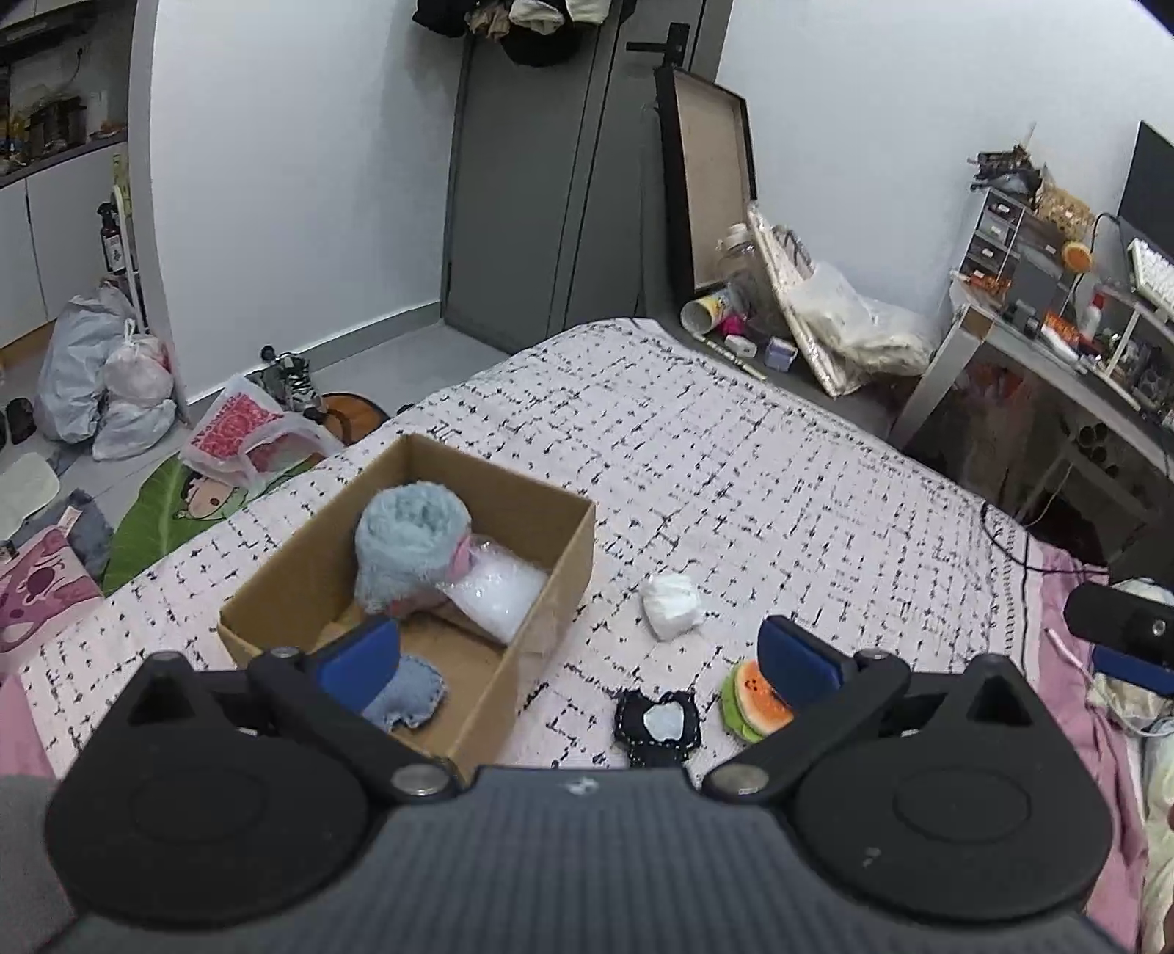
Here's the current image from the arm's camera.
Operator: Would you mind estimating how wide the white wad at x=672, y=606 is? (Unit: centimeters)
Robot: 4.4 cm
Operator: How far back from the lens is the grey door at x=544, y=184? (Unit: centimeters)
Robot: 131.4 cm
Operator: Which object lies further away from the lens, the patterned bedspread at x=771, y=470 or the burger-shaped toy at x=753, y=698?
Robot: the patterned bedspread
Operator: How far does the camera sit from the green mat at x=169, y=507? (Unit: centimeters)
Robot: 94.8 cm
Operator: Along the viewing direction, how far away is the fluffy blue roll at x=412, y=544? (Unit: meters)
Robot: 0.338 m
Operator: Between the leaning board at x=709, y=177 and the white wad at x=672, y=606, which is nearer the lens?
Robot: the white wad
